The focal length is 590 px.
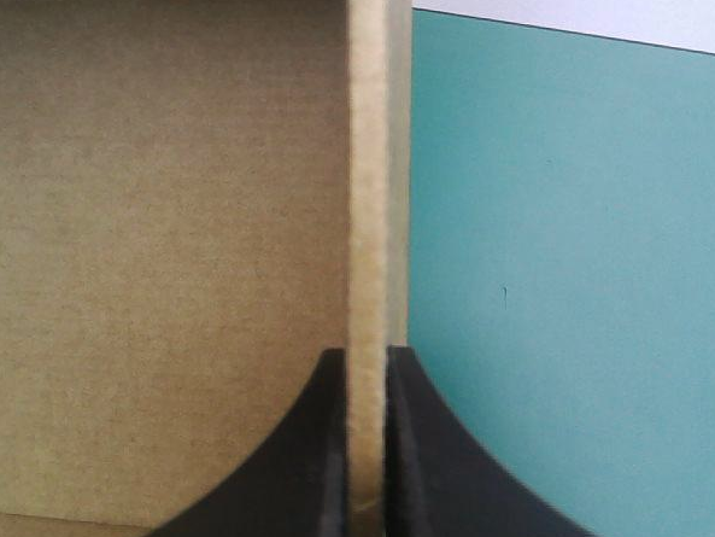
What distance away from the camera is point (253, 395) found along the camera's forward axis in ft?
0.608

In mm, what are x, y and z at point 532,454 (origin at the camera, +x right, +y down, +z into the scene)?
(104, 110, 364)

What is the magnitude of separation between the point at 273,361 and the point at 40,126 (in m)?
0.100

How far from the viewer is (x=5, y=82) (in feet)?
0.588

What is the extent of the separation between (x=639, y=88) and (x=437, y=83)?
150mm

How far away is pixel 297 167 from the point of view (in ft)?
0.577

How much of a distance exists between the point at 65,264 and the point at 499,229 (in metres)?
0.303

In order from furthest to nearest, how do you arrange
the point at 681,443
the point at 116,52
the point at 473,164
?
1. the point at 473,164
2. the point at 681,443
3. the point at 116,52

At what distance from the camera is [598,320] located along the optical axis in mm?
382

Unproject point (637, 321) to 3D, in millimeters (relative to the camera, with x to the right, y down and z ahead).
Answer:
(175, 33, 377)

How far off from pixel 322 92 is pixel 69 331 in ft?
0.347

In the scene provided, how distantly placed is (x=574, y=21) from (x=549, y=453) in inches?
12.97

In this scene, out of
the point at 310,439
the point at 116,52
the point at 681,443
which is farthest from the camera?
the point at 681,443

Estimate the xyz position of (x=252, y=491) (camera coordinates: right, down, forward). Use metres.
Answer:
(-0.012, 0.026, 0.072)

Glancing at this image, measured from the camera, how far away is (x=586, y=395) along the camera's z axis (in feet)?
1.210

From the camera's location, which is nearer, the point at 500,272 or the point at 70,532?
the point at 70,532

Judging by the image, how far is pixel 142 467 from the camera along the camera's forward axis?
18.8 centimetres

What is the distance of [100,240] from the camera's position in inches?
7.17

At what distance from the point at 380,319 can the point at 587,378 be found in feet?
1.060

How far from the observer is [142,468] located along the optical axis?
18.8cm

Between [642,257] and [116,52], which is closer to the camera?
[116,52]

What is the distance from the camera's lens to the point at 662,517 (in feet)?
1.115

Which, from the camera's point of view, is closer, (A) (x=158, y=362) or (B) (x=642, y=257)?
(A) (x=158, y=362)
